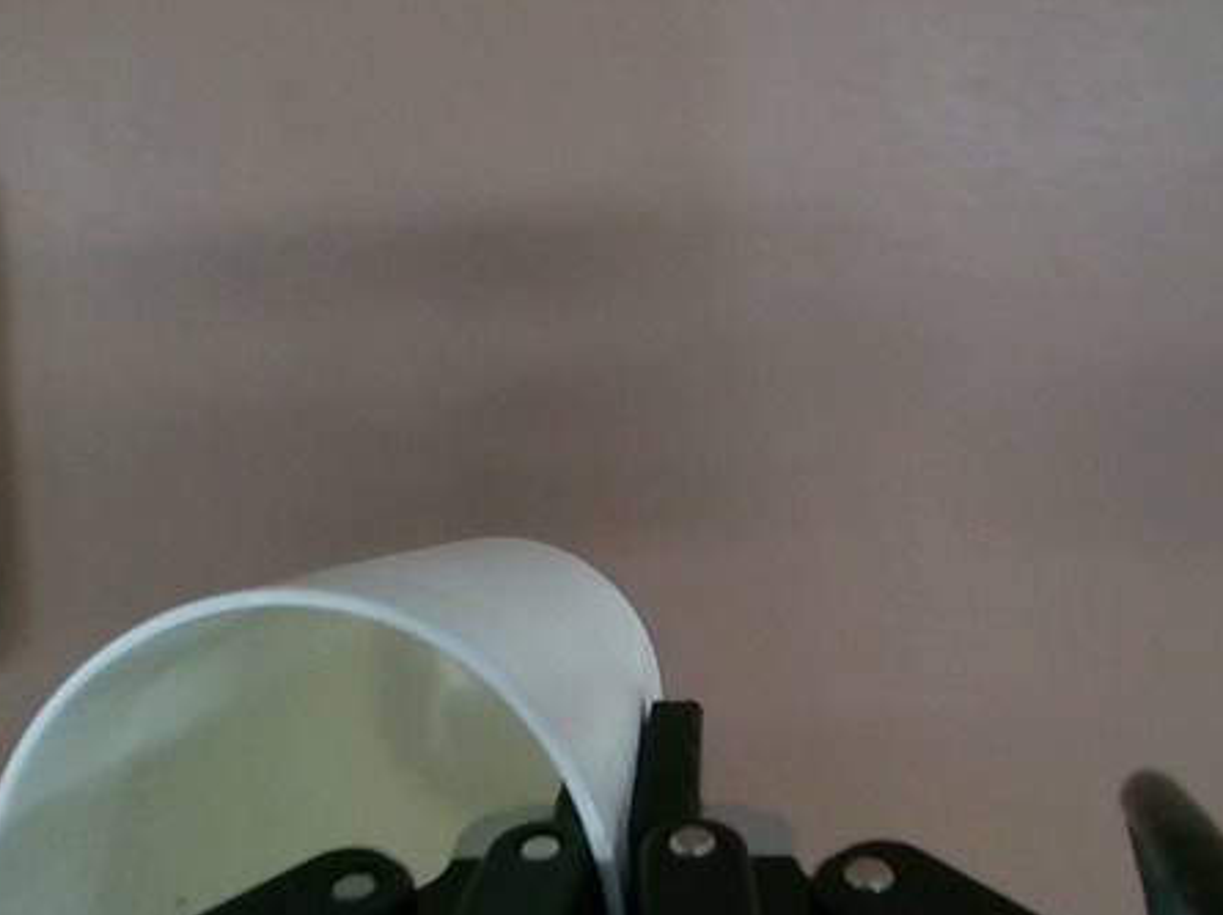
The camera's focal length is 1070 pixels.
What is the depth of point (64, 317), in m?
0.394
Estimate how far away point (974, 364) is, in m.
0.380
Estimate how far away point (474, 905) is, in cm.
10.7
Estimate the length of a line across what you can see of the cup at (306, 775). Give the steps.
Actual size ≈ 7.4 cm
Endpoints: (2, 779), (634, 771)
Apparent size = √((634 − 2)² + (779 − 771)²) = 632 px
